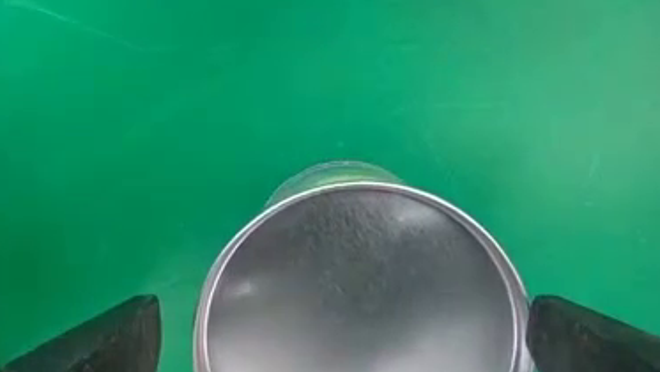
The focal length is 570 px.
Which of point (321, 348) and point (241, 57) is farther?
point (241, 57)

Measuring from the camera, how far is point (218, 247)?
20.6 cm

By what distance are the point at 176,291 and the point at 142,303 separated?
0.114 meters

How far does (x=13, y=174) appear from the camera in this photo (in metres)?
0.203

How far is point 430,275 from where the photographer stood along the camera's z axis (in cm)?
12.0

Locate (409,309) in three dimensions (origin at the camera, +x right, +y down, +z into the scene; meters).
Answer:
(0.017, 0.026, 0.121)

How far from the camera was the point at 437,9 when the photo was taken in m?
0.198

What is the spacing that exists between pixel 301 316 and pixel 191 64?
0.372 ft

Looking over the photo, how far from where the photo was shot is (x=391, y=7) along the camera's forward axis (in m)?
0.198

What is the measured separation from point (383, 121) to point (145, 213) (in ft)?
0.298

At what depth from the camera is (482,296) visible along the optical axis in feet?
0.394

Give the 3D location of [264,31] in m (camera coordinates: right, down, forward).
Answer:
(-0.023, -0.053, 0.199)

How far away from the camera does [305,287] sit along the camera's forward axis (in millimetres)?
120

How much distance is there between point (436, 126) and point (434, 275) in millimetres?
92

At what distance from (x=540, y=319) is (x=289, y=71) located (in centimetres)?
12.6

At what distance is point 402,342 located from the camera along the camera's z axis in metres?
0.121

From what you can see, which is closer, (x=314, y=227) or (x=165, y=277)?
(x=314, y=227)

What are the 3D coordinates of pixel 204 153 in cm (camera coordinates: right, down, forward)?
(-4.5, -1.1, 20.2)

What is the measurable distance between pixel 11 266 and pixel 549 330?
0.190 meters

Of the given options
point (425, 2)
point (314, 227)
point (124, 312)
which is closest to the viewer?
point (124, 312)

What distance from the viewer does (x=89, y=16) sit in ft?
0.649

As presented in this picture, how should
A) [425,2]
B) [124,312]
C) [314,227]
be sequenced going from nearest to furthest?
[124,312] < [314,227] < [425,2]

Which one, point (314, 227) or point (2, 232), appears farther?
point (2, 232)
